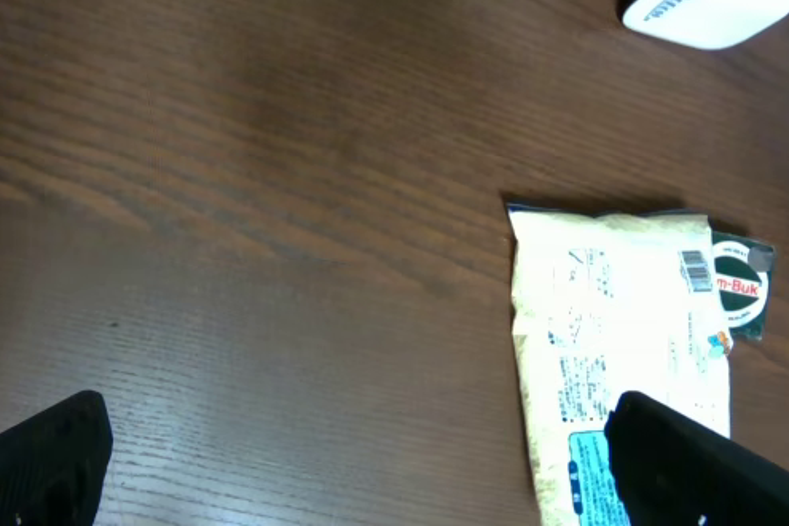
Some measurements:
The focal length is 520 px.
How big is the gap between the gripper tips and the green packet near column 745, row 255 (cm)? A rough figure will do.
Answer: 34 centimetres in a straight line.
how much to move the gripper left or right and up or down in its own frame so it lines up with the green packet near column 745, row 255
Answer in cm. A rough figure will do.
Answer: It's 25 centimetres to the right and 8 centimetres down.
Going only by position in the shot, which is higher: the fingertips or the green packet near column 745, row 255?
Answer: The green packet near column 745, row 255 is higher in the shot.
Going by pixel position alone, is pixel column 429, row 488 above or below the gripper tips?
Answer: In the photo, pixel column 429, row 488 is below the gripper tips.
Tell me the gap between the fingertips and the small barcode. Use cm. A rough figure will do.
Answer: About 28 centimetres.
